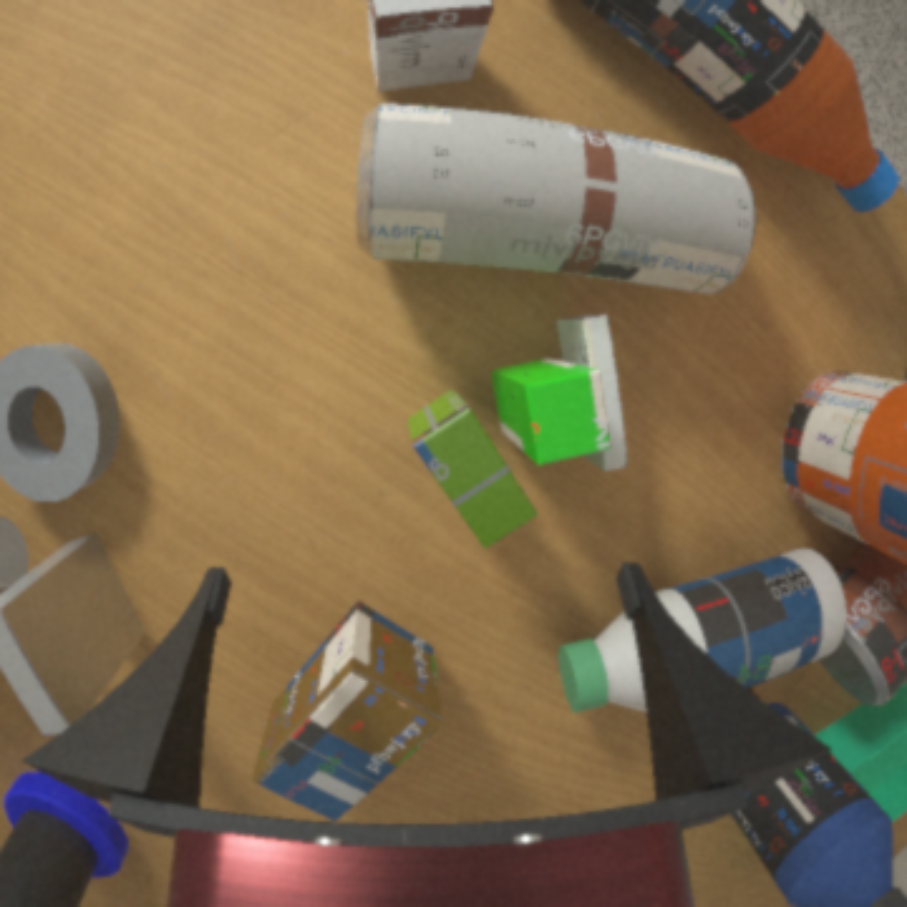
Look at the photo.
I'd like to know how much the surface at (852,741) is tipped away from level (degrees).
Roughly 90°.
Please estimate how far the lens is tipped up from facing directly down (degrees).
Roughly 14°.
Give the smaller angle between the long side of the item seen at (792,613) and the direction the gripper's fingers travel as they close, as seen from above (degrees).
Roughly 9°.
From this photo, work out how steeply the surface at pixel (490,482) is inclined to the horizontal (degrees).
Roughly 0°.
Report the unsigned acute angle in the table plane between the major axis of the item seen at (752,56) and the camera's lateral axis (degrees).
Roughly 35°.
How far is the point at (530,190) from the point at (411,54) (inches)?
Roughly 2.8 in.
